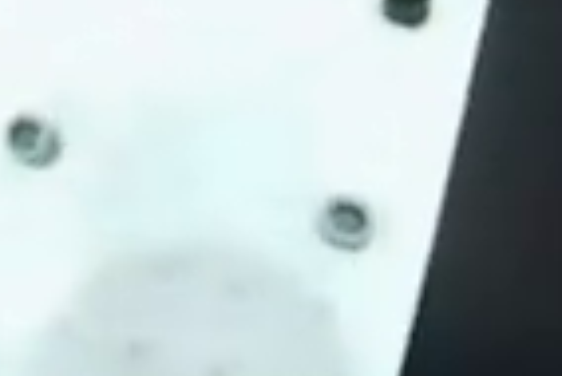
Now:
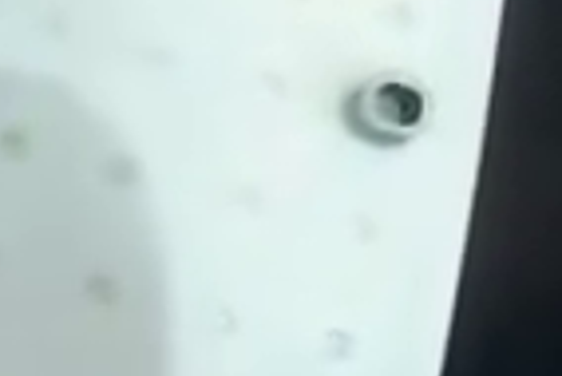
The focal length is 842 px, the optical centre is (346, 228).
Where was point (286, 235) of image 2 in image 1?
[270, 315]
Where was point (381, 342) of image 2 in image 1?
out of view
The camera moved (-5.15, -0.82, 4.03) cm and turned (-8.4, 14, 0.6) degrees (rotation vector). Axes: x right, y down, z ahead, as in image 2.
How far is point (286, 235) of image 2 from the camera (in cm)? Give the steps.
Match in image 1: (270, 315)
Lens distortion: small
Corrected for the turn = (270, 315) rotated by (8.4, -14, -0.6) degrees = (54, 194)
Shift in x = 54 - 286 = -232 px
Pixels from centre = 54 - 346 = -292 px
Depth = (focal length * move right - pixels from centre * move ahead) / shift = (842 * (-5.15) - (-292) * 4.03) / (-232) = (-4336.3 - (-1176.76)) / (-232) = -3159.54 / (-232) = 13.6 cm
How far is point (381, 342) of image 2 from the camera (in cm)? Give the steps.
Match in image 1: out of view, so can't triangulate
Estimated depth ≈ 13.8 cm
